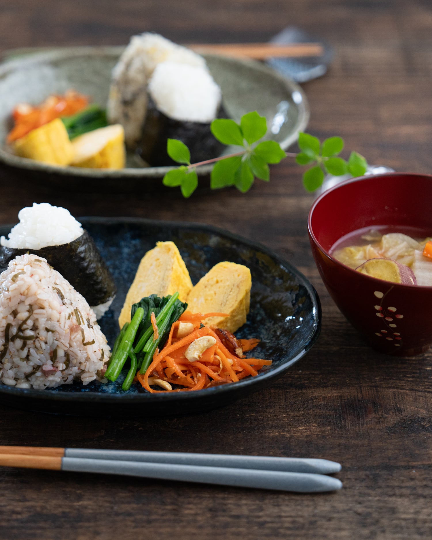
<question>Distance between the pair of chopsticks at <261, 49> and the nori seaweed wrap at <180, 132> please
Reply in plain English.</question>
<answer>Somewhere around 299mm.</answer>
<question>Verify: the shredded carrot salad at <202, 367> has smaller depth from the camera than the pair of chopsticks at <261, 49>.</question>
<answer>yep</answer>
<question>Which lies at a shorter distance from the camera: the green leaf sprig at <259, 157> or the cashew nut at <199, 347>? Reply in plain English.</question>
<answer>The cashew nut is in front.</answer>
